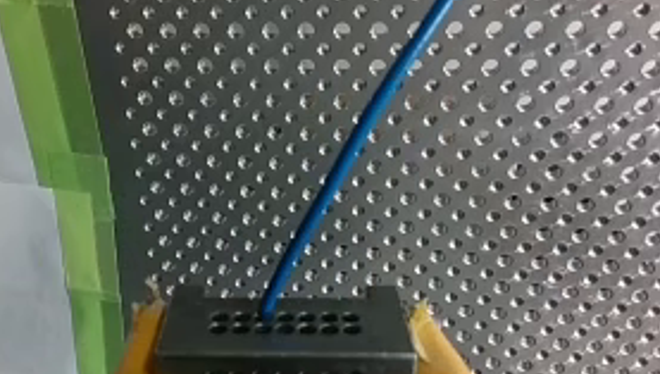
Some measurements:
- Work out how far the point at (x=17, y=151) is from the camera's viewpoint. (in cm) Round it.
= 46
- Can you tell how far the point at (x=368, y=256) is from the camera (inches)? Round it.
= 18
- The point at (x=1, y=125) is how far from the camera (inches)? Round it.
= 18
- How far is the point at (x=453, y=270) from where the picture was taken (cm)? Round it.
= 46
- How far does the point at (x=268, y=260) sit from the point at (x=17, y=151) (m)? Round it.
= 0.18
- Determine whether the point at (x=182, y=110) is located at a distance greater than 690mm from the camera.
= No
